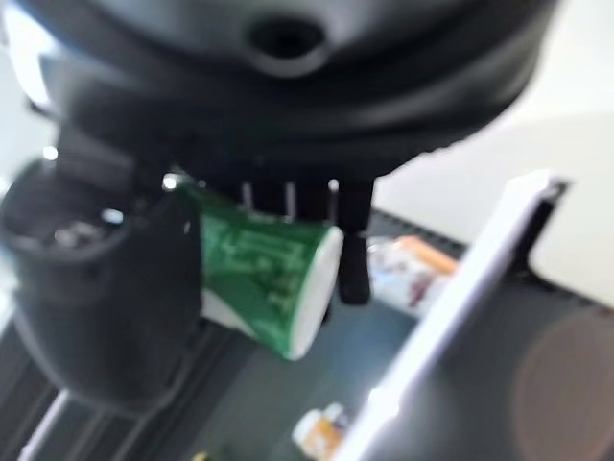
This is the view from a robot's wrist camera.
**What distance separates the point at 105,391 from the camera in cm? Just the number.**
6.8

**Depth of the point at 168,230 from the viewer in cm? Just the number.**
6.6

**I want to know how far the point at 270,308 is from the camera. Answer in cm. Just the number.**
8.1

**The point at 198,243 is how far from the camera in cm? Just the number.**
7.5

**At what distance from the camera does the point at 170,418 appear in cm? Just the number.**
72.5

**What's the depth to the point at 158,367 in cm? Just the number.**
7.4

